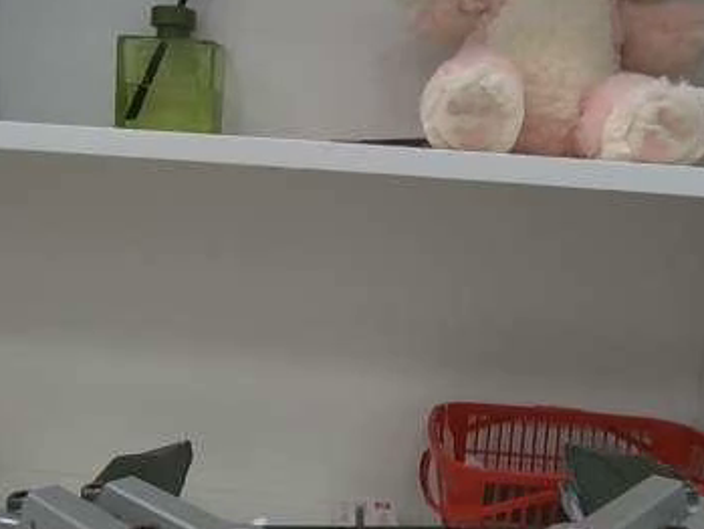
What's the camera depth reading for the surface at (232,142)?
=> That's 47.6 cm.
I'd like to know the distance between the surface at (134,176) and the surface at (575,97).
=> Around 40.3 cm, point to point.
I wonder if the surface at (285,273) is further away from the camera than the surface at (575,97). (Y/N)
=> Y.
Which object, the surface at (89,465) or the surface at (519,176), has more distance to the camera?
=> The farther one is the surface at (89,465).
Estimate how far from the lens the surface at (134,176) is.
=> Roughly 73.8 cm.
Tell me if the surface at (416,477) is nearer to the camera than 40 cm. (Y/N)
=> N.
